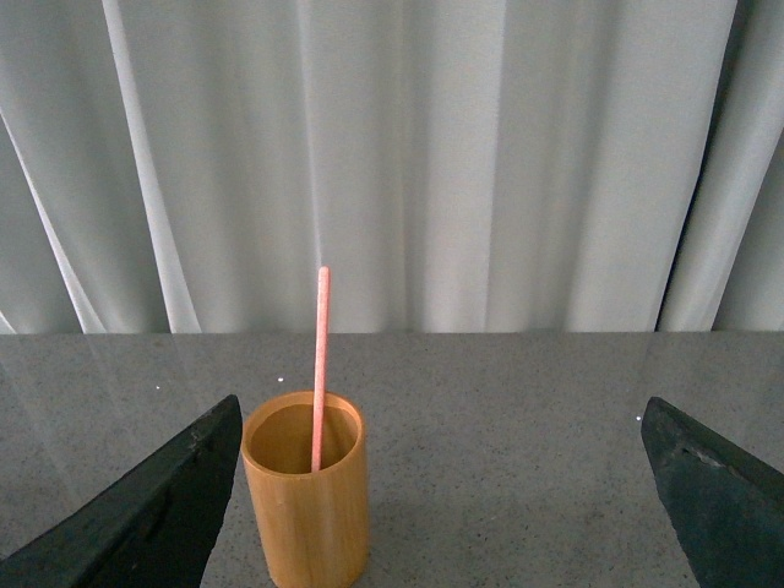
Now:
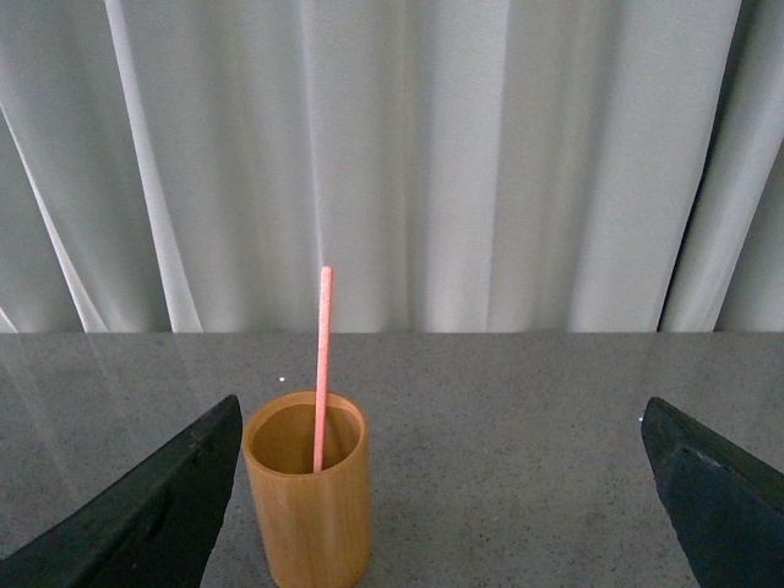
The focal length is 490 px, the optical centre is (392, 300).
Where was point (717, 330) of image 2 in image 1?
[714, 329]
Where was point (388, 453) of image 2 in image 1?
[387, 453]
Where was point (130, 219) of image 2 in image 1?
[128, 221]
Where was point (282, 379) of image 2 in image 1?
[281, 379]
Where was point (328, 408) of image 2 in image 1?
[327, 408]
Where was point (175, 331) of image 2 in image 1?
[174, 332]
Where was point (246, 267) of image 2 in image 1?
[245, 268]
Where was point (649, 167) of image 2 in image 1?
[646, 166]
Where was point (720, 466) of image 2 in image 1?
on the gripper
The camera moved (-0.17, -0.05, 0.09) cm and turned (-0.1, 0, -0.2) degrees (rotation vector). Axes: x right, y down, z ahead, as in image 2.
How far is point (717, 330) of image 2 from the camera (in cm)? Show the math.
In image 1: (714, 329)
Lens distortion: small
Corrected for the turn = (714, 329) rotated by (0.1, 0, 0.2) degrees = (714, 329)
Disparity in x = 714 - 717 = -3 px, too small to triangulate
Depth by eye ~ 65.7 cm
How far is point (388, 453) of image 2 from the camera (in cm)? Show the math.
In image 1: (387, 453)
Lens distortion: small
Corrected for the turn = (387, 453) rotated by (0.1, 0, 0.2) degrees = (386, 452)
Disparity in x = 386 - 388 = -2 px, too small to triangulate
Depth by eye ~ 46.8 cm
